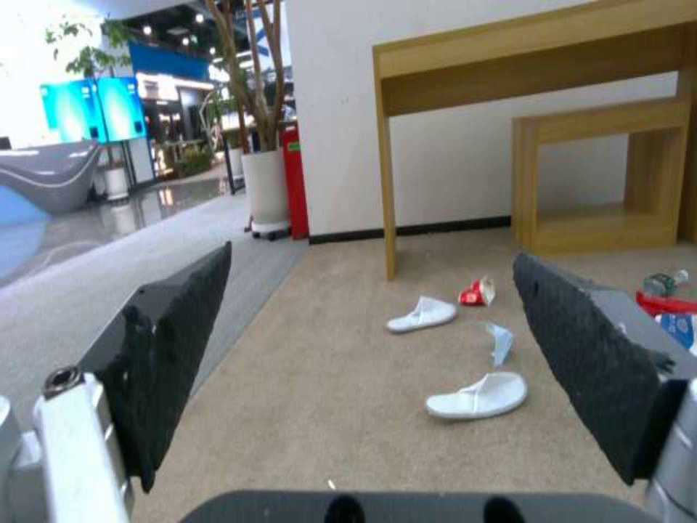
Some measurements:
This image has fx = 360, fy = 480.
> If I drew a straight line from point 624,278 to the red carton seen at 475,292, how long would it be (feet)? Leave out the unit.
1.8
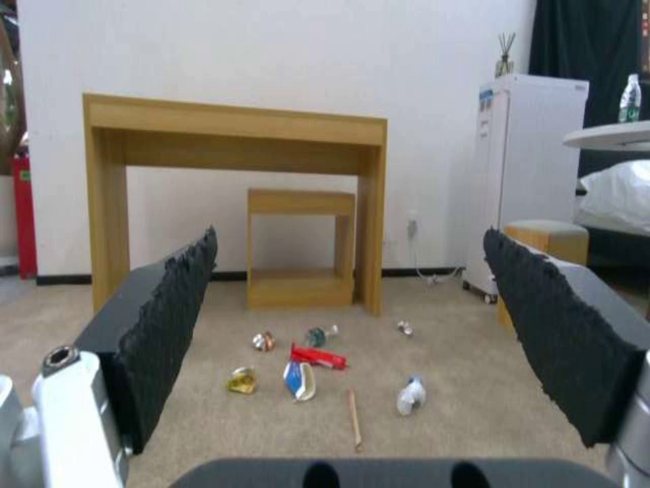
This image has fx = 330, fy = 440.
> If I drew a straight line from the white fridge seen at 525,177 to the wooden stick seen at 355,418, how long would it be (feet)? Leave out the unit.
5.1
